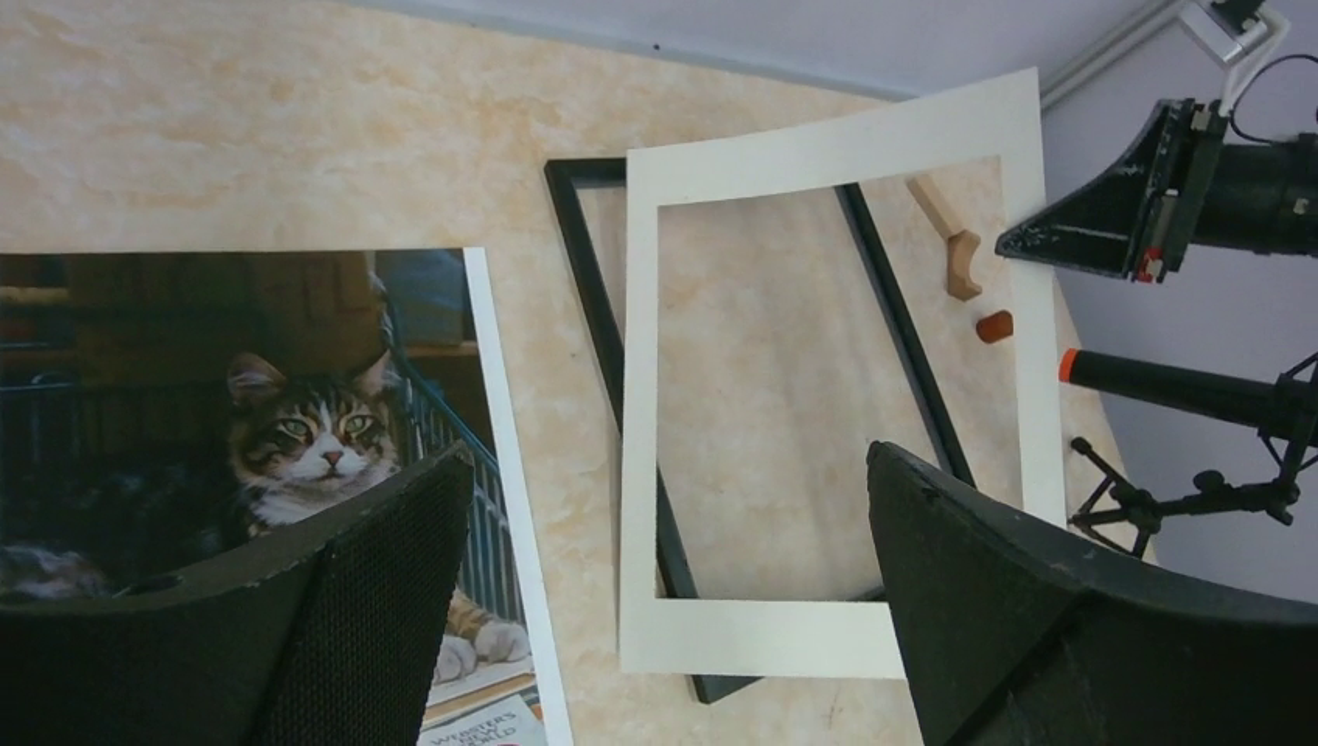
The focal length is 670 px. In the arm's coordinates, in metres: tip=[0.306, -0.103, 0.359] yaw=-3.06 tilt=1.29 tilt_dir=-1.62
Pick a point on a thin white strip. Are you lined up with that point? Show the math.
Thin white strip: at (473, 255)
Going straight down, the gripper lands at: (454, 587)
Error right in the picture ≈ -0.017 m (as if seen from straight overhead; perspective puts the point's pixel right of the landing spot)
Error up in the picture ≈ 0.242 m
Picture right, in the arm's axes = (cos(yaw), sin(yaw)) = (cos(-3.06), sin(-3.06)) = (-0.997, -0.082)
Picture up, in the arm's axes = (-sin(yaw), cos(yaw)) = (0.082, -0.997)
Move = error right · picture right + error up · picture up = -0.017 · (-0.997, -0.082) + 0.242 · (0.082, -0.997) = (0.037, -0.240) m
Goal = tip + move = (0.306, -0.103) + (0.037, -0.240) = (0.343, -0.343) m
Length of the move = √(0.037² + (-0.240)²) = 0.243 m
Lined up (within 0.02 m)? 0.243 ≥ 0.02, so no
